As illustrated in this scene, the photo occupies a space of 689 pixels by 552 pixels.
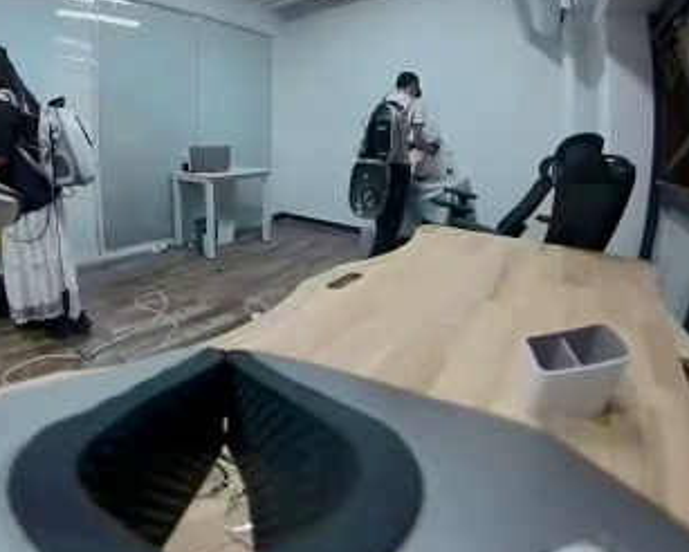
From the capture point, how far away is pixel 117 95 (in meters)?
2.181

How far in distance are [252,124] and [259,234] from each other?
1.327 metres

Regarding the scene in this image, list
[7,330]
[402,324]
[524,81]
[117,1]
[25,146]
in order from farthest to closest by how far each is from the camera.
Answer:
[524,81] > [117,1] > [7,330] > [25,146] > [402,324]

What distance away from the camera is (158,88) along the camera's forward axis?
2.485 meters

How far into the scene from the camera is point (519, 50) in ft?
8.789

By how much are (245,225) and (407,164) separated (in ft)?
6.173

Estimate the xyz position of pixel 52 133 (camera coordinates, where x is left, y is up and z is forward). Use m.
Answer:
(1.360, 0.626, 1.103)

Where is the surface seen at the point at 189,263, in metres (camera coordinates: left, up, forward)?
(1.334, 0.065, 2.788)

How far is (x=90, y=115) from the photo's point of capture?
6.707ft

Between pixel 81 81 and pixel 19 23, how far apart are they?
72.4 cm

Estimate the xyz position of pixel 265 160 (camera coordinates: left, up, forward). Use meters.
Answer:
(0.927, 1.413, 3.955)

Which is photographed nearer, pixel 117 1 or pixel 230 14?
pixel 117 1

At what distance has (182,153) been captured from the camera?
9.634 feet

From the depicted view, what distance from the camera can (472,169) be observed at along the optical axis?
3.212 m

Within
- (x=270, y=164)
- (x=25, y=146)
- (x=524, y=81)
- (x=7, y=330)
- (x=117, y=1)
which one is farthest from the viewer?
(x=270, y=164)

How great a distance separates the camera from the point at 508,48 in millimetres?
2712

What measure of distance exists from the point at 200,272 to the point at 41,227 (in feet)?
4.838

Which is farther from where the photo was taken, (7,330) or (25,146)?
(7,330)

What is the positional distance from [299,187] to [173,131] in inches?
68.30

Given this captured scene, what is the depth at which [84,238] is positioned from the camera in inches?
92.66

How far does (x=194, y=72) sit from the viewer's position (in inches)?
108.31

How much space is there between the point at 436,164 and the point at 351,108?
1129 millimetres
